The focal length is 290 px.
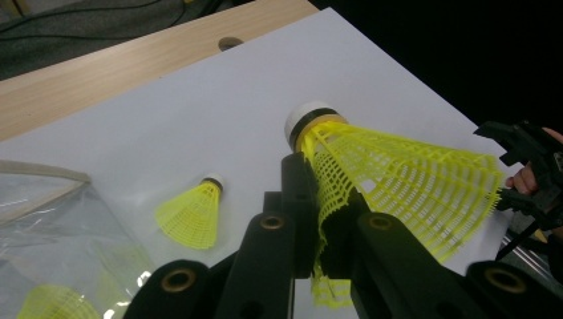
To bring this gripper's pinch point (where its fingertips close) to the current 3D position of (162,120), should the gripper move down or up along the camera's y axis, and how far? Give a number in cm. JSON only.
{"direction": "up", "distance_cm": 5.6}

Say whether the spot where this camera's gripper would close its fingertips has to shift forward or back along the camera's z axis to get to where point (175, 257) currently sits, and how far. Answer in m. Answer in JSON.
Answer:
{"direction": "forward", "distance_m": 0.176}

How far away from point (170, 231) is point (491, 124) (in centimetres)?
41.1

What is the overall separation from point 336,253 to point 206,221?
0.24 m

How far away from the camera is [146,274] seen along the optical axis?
0.891 ft

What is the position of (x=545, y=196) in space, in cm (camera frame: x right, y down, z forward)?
(30.3, 4.2, 32.8)

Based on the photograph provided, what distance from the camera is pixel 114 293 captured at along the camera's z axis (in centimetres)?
25.9

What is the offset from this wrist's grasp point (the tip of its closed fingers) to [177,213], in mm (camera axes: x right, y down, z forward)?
(-118, 49, 184)

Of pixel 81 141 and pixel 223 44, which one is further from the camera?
pixel 223 44

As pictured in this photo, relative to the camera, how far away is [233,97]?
0.41 metres

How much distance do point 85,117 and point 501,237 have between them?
584 mm

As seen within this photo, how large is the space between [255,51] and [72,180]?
32.3cm

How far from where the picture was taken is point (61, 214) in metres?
0.28

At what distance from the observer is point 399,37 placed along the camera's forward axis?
908 millimetres

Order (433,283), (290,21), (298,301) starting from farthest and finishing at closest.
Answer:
(290,21)
(298,301)
(433,283)

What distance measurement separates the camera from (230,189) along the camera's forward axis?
0.34m

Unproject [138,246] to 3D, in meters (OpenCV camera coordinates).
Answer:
(-0.141, 0.087, 0.284)

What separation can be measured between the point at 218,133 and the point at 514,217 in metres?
0.48

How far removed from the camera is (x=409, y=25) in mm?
862

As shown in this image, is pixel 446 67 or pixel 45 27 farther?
pixel 45 27

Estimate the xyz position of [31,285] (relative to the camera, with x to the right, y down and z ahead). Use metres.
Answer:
(-0.216, 0.109, 0.247)

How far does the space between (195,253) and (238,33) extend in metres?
0.39

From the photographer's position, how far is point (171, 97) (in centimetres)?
38.3

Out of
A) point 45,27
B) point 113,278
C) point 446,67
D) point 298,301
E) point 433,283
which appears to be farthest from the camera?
point 45,27

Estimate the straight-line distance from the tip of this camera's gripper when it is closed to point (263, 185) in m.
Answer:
0.25

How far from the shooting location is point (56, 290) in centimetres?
24.9

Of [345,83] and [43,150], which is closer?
[43,150]
